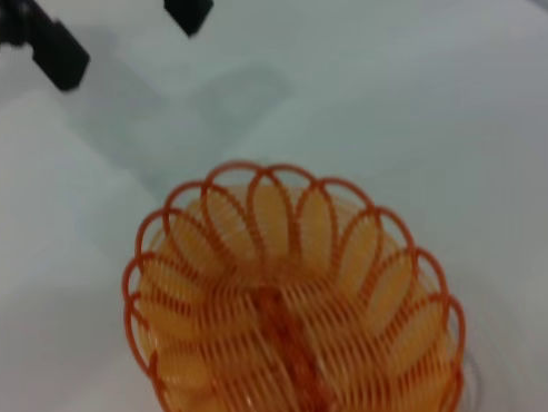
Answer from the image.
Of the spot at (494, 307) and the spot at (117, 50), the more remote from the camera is the spot at (117, 50).
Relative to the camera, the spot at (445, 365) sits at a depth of 28 cm.
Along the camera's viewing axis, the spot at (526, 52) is 52 cm out.
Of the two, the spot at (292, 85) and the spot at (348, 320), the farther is the spot at (292, 85).
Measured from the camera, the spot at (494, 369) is 33 cm away.
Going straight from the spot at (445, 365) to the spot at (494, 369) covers 6 cm.
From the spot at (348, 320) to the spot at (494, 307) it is 8 cm.
